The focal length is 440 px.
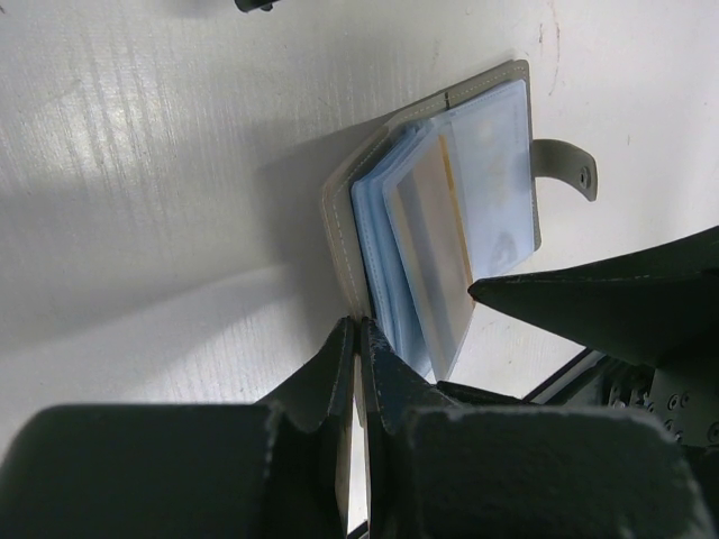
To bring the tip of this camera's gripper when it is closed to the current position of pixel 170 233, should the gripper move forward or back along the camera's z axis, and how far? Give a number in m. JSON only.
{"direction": "back", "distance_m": 0.020}

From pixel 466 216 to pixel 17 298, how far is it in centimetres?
16.5

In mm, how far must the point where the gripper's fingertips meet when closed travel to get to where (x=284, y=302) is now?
31

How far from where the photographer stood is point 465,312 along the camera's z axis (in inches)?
7.75

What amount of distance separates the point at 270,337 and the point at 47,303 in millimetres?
70

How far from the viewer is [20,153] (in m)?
0.103

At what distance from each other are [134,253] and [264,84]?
6.4 centimetres

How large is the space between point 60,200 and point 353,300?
0.084 metres

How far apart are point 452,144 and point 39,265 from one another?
14.8cm

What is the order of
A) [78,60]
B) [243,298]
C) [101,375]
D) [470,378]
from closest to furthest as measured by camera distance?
[78,60] < [101,375] < [243,298] < [470,378]

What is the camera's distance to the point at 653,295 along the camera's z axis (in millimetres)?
137

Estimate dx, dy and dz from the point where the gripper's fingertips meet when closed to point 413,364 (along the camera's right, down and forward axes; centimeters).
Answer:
(2.1, 1.5, 1.4)

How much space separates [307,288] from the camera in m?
0.167

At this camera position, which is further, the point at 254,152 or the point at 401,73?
the point at 401,73

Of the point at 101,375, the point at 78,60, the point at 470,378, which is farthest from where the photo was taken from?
the point at 470,378

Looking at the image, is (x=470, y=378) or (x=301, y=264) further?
(x=470, y=378)

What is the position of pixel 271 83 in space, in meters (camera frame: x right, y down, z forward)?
(-0.028, -0.060, 0.136)

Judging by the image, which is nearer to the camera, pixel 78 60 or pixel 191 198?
pixel 78 60

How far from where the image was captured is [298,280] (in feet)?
0.536

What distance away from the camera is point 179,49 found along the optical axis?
4.62 inches

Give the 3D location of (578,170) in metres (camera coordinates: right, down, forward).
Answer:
(0.107, -0.053, 0.217)

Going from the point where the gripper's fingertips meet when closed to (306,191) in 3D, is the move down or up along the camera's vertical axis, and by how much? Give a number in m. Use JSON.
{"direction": "up", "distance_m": 0.047}

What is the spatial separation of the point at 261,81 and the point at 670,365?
0.176 metres

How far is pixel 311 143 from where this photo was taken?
15.1 centimetres

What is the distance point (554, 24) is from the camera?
0.221 meters

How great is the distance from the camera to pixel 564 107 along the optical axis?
24.8 cm

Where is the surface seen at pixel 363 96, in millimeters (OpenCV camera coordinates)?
(0, -65, 159)
